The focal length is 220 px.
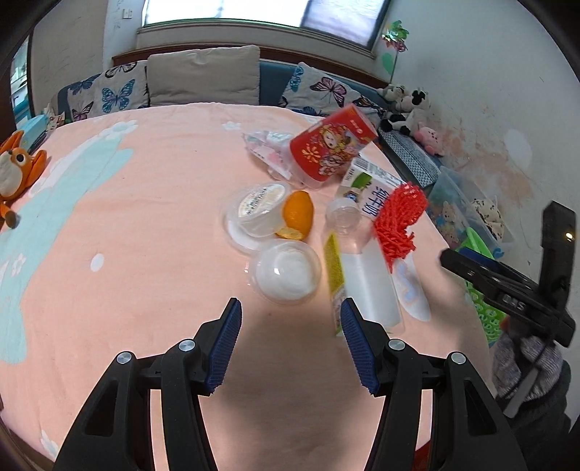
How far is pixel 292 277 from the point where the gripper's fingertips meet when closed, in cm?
6.1

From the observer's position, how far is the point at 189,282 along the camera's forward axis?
0.618 ft

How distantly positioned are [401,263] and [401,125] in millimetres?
1185

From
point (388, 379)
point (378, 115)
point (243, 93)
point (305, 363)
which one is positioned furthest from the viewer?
point (378, 115)

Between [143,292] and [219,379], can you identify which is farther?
[143,292]

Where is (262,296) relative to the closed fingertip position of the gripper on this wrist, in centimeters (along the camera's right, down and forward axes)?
(-2.4, 1.1, 6.7)

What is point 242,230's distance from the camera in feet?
0.778

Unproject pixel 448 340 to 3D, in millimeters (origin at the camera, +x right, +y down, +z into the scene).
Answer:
(200, 118, 210)

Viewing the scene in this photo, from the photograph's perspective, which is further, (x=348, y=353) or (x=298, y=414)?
(x=348, y=353)

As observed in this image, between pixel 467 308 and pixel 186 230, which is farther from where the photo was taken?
pixel 467 308

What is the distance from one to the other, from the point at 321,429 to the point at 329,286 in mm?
138

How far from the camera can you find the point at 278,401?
0.472 feet

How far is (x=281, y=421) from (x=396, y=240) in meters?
0.212

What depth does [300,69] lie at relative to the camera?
3.007ft

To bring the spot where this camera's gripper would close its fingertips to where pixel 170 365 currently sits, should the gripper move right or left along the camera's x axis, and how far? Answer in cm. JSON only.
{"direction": "left", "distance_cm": 4.2}

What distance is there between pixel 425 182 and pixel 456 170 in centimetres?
28.3

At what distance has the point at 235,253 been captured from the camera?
0.219m

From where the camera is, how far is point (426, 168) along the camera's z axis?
920mm

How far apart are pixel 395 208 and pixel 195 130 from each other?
1.198 feet

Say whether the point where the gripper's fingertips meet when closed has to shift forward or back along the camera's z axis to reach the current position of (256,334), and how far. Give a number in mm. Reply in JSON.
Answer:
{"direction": "forward", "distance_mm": 45}

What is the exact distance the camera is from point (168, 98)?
816 millimetres

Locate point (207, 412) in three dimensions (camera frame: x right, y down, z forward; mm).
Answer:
(-62, 125, 125)

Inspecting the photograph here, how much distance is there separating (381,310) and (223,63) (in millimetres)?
1169

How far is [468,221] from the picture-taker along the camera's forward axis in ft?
2.151

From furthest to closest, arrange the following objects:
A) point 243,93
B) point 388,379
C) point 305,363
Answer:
point 243,93 > point 305,363 > point 388,379

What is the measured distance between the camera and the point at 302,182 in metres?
0.293

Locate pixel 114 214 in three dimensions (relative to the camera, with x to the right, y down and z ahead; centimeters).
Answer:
(-21.3, -3.9, 20.8)
